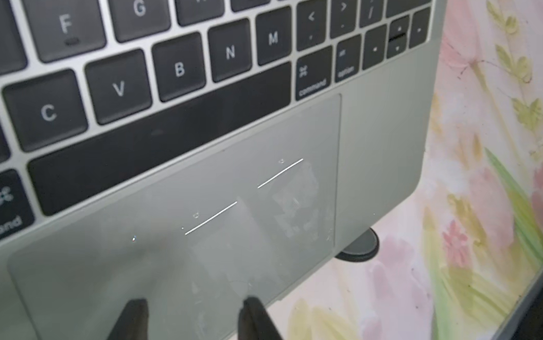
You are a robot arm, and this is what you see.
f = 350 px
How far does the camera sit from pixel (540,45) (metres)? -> 0.430 m.
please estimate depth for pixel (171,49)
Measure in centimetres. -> 9.1 cm.
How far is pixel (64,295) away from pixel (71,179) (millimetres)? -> 35 mm.
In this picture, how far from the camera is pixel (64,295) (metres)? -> 0.096 m.
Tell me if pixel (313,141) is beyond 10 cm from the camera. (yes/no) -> Yes.
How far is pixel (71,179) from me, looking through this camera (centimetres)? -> 8.4 cm.
